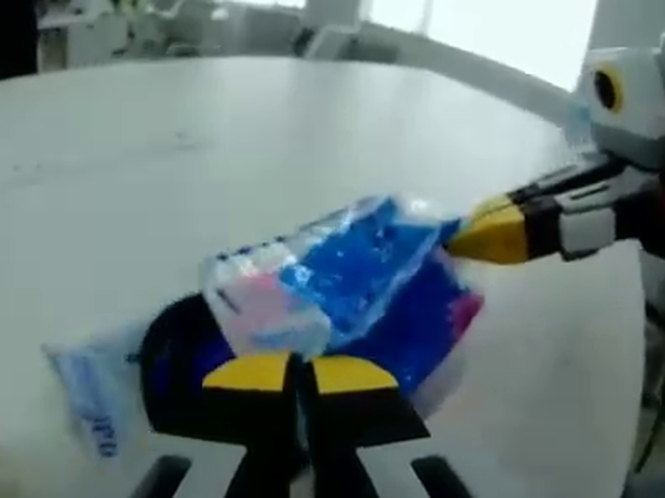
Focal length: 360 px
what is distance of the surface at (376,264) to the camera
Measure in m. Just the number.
0.17
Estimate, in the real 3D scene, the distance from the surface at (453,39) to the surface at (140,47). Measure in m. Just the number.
2.57
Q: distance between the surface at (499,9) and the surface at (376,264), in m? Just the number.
2.42
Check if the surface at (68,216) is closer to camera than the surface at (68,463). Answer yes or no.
No.
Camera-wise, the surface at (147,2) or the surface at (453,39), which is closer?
surface at (453,39)
